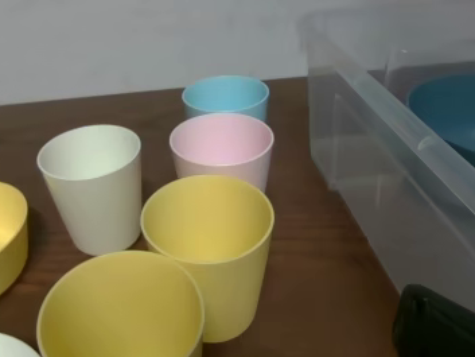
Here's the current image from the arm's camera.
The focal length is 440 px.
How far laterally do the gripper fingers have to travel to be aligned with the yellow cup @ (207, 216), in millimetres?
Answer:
Probably 21 mm to the right.
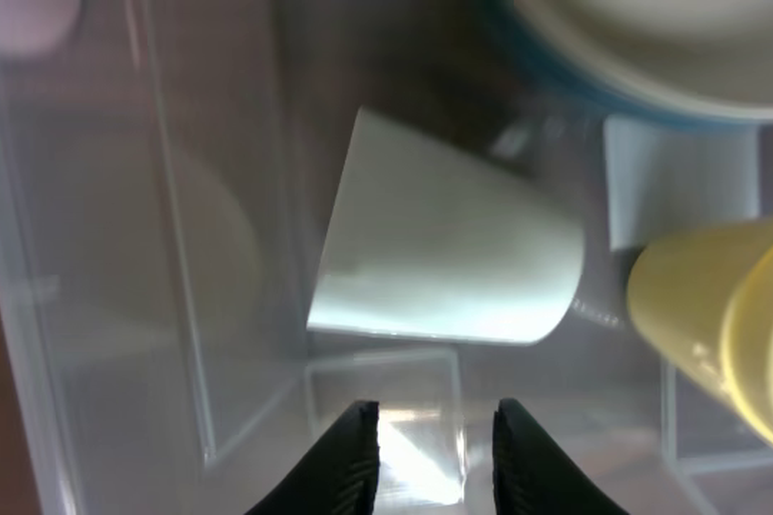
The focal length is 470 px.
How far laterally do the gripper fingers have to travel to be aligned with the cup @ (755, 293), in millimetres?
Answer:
Probably 92 mm to the right.
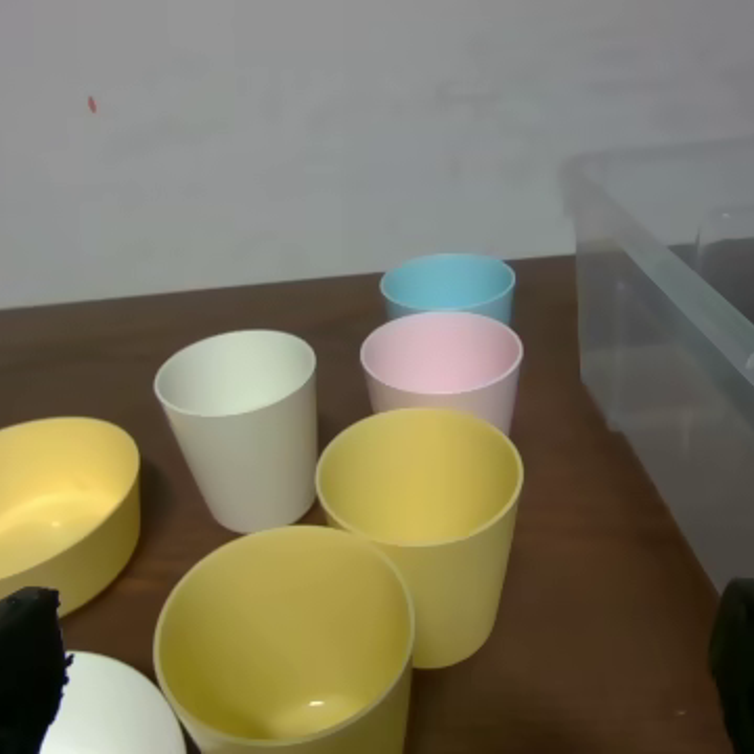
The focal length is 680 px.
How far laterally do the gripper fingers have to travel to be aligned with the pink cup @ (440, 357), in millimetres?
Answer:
Probably 35 mm to the right.
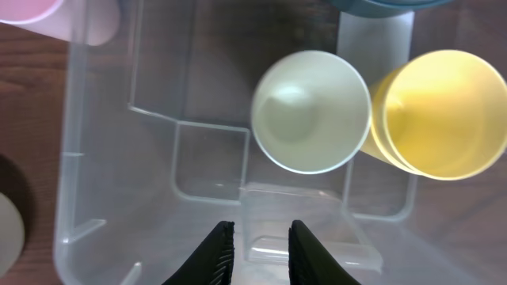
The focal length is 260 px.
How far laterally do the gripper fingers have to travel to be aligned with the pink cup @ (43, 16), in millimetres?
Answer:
Probably 134 mm to the left.
